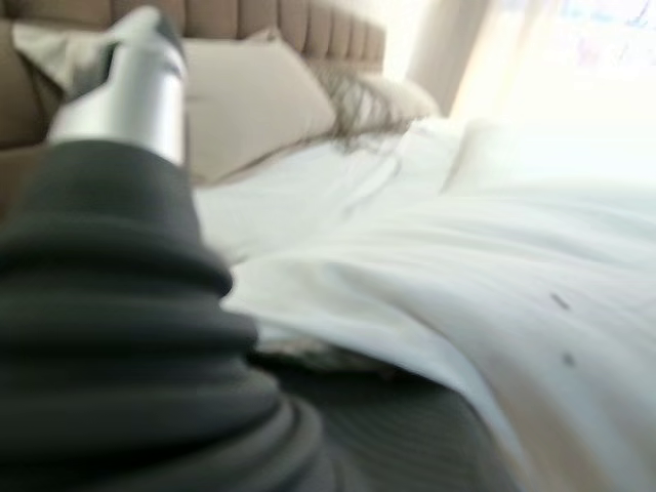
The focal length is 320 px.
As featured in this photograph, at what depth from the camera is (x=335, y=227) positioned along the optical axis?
472 mm

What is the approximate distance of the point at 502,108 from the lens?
9.080 ft

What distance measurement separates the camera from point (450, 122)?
1.506 meters

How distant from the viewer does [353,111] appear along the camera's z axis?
988mm

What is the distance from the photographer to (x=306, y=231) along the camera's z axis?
0.448 metres

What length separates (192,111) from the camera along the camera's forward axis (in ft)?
1.952

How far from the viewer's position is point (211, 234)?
1.460ft

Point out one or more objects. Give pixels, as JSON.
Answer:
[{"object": "padded headboard", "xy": [306, 26]}, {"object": "duvet", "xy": [492, 277]}]

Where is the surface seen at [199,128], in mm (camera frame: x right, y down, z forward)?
(-195, -171, 587)

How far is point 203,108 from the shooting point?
1.995 feet
